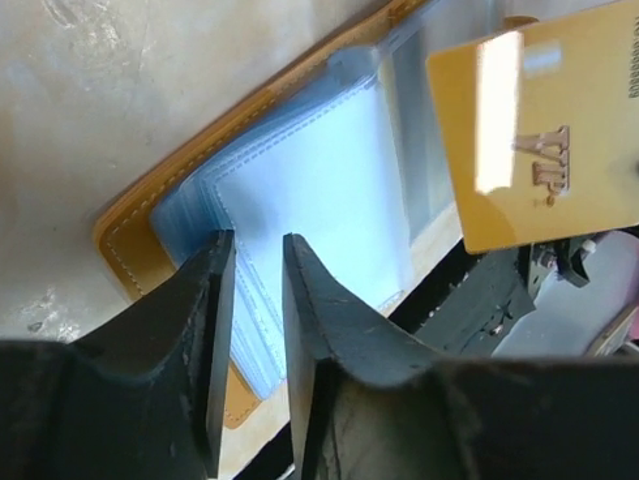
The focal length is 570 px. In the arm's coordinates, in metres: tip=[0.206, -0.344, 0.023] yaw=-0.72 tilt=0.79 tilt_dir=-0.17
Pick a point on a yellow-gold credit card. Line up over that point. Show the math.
Yellow-gold credit card: pixel (548, 90)
Going straight down, the gripper lands at: (250, 247)
Error right in the picture ≈ 0.069 m
Error up in the picture ≈ 0.038 m
Picture right, in the arm's axes = (cos(yaw), sin(yaw)) = (cos(-0.72), sin(-0.72)) = (0.752, -0.659)
Picture up, in the arm's axes = (-sin(yaw), cos(yaw)) = (0.659, 0.752)
Move = error right × picture right + error up × picture up = 0.069 × (0.752, -0.659) + 0.038 × (0.659, 0.752) = (0.077, -0.017) m
New position = tip + move = (0.206, -0.344) + (0.077, -0.017) = (0.283, -0.361) m
Distance to move = √(0.077² + (-0.017)²) = 0.079 m
Lined up already (within 0.02 m)? 0.079 ≥ 0.02, so no
